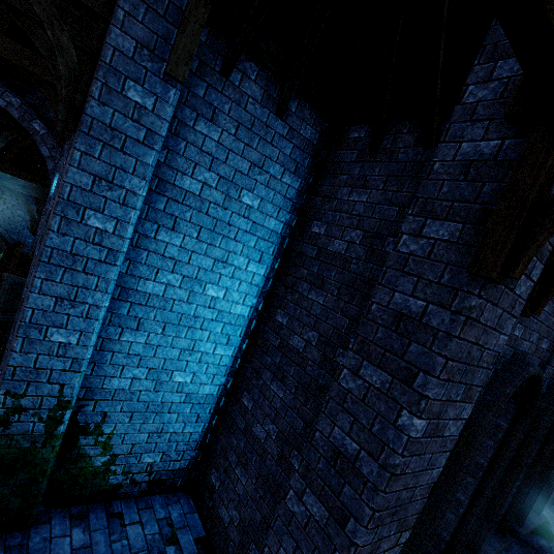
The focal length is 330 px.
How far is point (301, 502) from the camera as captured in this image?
3.47 metres

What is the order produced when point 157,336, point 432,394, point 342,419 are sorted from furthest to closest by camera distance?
1. point 157,336
2. point 342,419
3. point 432,394

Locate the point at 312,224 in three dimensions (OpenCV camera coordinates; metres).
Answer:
(0.58, -0.83, 5.43)

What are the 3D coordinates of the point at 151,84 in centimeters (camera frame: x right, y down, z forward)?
(-141, -216, 391)

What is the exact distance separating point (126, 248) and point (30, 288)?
1.12 metres

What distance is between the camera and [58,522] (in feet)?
15.4

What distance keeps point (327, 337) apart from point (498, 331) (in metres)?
2.02

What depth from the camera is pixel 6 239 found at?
17.9 metres

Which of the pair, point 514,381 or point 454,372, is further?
point 514,381

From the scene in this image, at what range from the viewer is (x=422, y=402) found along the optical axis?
9.25 ft

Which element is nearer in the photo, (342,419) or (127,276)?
(342,419)

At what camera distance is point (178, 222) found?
187 inches

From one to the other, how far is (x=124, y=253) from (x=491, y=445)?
683 centimetres

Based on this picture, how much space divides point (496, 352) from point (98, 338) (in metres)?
4.87

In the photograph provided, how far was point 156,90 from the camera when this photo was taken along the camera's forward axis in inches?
156

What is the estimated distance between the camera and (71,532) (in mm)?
4622

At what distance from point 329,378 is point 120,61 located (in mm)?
4376

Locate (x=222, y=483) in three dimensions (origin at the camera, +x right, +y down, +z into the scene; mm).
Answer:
(-916, 3506, 5392)

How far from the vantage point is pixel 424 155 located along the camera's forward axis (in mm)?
4143

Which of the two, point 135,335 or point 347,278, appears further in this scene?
point 135,335

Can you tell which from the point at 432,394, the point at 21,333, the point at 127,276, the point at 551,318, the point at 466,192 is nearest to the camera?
the point at 432,394

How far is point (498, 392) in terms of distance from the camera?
182 inches

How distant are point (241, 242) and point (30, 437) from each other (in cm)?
387
